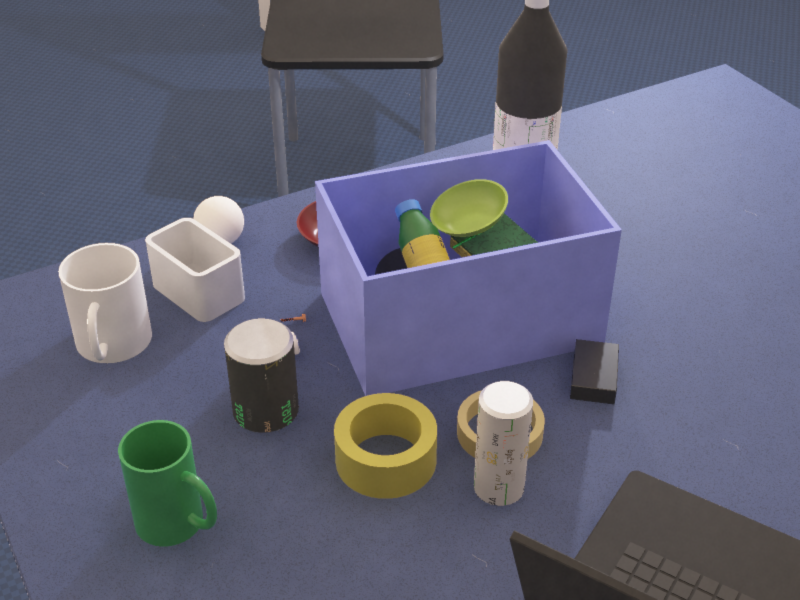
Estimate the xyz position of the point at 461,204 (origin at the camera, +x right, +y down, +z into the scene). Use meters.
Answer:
(0.074, -0.116, 1.390)

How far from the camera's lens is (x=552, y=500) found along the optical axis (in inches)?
47.12

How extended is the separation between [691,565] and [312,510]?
0.382m

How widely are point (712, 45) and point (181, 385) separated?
293.1 cm

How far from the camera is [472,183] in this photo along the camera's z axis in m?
1.388

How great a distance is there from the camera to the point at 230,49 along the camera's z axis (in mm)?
3770

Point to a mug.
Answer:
(167, 489)

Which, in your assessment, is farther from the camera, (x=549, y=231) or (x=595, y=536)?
(x=549, y=231)

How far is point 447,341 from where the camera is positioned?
130.1 cm

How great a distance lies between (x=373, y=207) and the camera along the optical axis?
4.586ft

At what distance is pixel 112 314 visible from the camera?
1318 mm

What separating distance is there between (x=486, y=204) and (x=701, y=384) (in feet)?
1.077

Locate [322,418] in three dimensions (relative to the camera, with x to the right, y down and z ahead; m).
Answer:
(-0.087, 0.133, 1.290)

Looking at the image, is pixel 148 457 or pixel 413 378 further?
pixel 413 378

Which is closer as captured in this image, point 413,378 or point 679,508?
point 679,508

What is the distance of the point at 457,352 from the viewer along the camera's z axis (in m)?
1.317

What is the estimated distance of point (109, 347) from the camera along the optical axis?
1.346 m

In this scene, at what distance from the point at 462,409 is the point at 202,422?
29.1cm
